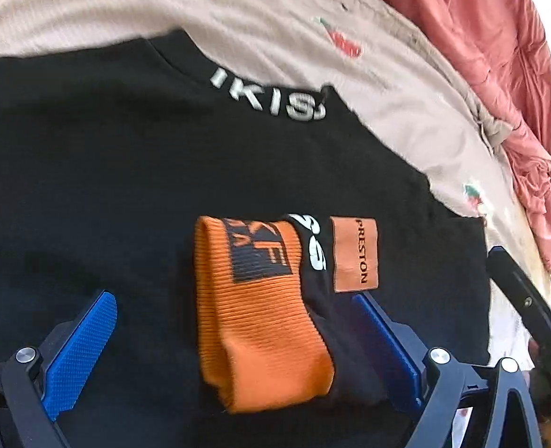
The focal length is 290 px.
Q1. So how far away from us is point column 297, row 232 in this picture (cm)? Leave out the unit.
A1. 14.6

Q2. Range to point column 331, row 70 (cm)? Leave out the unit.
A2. 25.1

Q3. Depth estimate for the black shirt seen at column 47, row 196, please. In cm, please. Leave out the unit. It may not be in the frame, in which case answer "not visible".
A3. 9.5

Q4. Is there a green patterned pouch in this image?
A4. No

